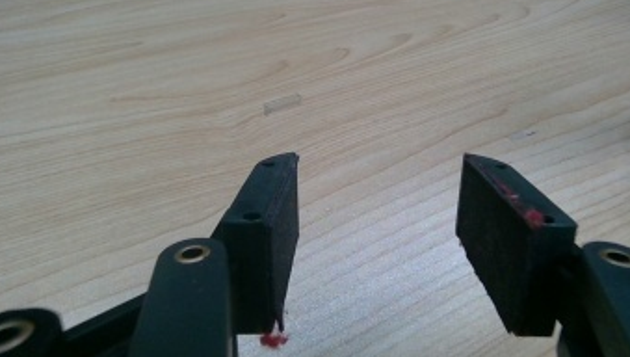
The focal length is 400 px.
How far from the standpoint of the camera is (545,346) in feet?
0.422

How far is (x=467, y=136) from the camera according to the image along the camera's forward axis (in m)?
0.200

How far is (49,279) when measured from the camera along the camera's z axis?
14.7 cm

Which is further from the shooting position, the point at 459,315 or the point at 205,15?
the point at 205,15

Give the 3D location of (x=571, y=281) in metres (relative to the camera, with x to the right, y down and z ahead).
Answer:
(0.044, 0.018, 0.067)

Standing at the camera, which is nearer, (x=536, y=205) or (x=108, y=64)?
(x=536, y=205)

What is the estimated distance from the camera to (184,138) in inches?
7.80

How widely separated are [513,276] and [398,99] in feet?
0.521

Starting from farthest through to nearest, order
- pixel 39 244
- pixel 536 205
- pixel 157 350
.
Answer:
pixel 39 244 > pixel 536 205 > pixel 157 350

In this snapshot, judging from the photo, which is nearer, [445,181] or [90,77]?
[445,181]

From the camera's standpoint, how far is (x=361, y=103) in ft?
0.716

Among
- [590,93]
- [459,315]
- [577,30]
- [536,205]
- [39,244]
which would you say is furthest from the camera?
[577,30]

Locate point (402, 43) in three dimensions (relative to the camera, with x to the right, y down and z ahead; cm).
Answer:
(5.9, -9.1, 26.5)

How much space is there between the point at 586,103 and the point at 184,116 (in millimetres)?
224

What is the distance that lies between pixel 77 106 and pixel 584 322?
232 millimetres

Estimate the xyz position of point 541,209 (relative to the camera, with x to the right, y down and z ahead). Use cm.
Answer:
(4.3, 0.6, 7.3)

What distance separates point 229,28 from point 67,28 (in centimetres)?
10.5

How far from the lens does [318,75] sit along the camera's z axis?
0.777ft

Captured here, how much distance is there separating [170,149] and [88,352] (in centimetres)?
13.9

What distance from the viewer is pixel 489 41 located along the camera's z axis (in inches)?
10.58

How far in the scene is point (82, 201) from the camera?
17.1cm

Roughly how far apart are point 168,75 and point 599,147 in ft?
0.774

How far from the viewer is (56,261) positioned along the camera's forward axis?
0.498 feet
